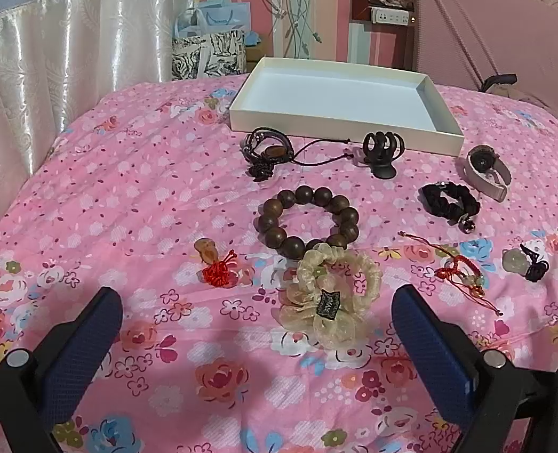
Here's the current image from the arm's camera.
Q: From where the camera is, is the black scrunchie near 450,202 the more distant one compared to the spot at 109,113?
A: no
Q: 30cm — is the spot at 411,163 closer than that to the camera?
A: no
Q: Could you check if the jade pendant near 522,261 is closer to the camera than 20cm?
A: no
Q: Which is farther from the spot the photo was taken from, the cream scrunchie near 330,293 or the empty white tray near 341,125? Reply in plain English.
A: The empty white tray, I'd say.
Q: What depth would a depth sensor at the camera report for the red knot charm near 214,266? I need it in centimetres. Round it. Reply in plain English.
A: 28cm or so.
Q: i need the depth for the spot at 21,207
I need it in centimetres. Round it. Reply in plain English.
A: The camera is 32cm from the spot at 21,207.
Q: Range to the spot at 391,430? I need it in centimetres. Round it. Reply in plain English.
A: Its depth is about 18cm.
